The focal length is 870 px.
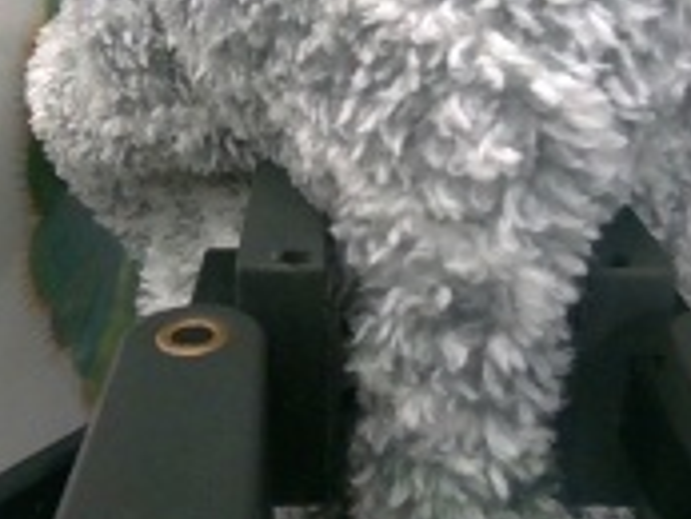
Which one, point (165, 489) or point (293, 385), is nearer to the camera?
point (165, 489)

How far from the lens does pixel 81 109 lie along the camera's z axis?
121 mm

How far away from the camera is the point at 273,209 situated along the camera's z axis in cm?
8.9

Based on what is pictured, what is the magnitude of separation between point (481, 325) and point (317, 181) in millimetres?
22

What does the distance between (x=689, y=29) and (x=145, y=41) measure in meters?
0.061

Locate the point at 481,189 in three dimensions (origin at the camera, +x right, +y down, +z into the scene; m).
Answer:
(0.012, -0.006, 0.077)

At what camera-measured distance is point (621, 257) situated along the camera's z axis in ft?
0.269

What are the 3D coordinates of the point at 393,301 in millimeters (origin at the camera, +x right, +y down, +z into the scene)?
(5, 4, 81)

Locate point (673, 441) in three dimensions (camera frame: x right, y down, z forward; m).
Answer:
(0.028, 0.016, 0.074)

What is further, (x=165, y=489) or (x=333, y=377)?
(x=333, y=377)

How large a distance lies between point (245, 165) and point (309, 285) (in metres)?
0.026

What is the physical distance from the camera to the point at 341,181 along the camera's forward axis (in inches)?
3.32

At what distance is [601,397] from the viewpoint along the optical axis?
0.274 feet

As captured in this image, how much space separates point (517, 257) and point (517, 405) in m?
0.014

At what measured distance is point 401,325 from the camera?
81mm

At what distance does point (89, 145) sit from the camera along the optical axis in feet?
0.403

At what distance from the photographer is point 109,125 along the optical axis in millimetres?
118

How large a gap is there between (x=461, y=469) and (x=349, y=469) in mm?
13

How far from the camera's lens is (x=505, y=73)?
76 mm

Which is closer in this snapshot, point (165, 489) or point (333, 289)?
point (165, 489)

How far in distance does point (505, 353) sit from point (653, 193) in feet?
0.083
